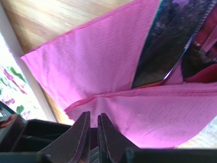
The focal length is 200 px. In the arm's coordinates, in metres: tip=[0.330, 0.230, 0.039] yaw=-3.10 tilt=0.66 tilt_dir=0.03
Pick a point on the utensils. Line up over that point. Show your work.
Utensils: at (179, 27)
Going straight down, the gripper lands at: (111, 96)
Gap right in the picture ≈ 0.033 m
Gap up in the picture ≈ 0.075 m
Picture right, in the arm's axes = (cos(yaw), sin(yaw)) = (cos(-3.10), sin(-3.10)) = (-0.999, -0.042)
Picture up, in the arm's axes = (-sin(yaw), cos(yaw)) = (0.042, -0.999)
Move = gap right × picture right + gap up × picture up = 0.033 × (-0.999, -0.042) + 0.075 × (0.042, -0.999) = (-0.030, -0.076) m
Goal = tip + move = (0.330, 0.230) + (-0.030, -0.076) = (0.300, 0.154) m
Length of the move = √((-0.030)² + (-0.076)²) = 0.082 m
Lined up to begin with (within 0.02 m)? 0.082 ≥ 0.02, so no
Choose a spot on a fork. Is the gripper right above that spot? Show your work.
Fork: at (200, 57)
Going straight down, the gripper lands at: (111, 96)
Gap right in the picture ≈ 0.046 m
Gap up in the picture ≈ 0.063 m
Picture right, in the arm's axes = (cos(yaw), sin(yaw)) = (cos(-3.10), sin(-3.10)) = (-0.999, -0.042)
Picture up, in the arm's axes = (-sin(yaw), cos(yaw)) = (0.042, -0.999)
Move = gap right × picture right + gap up × picture up = 0.046 × (-0.999, -0.042) + 0.063 × (0.042, -0.999) = (-0.043, -0.065) m
Goal = tip + move = (0.330, 0.230) + (-0.043, -0.065) = (0.287, 0.165) m
Length of the move = √((-0.043)² + (-0.065)²) = 0.078 m
Lined up (within 0.02 m)? 0.078 ≥ 0.02, so no
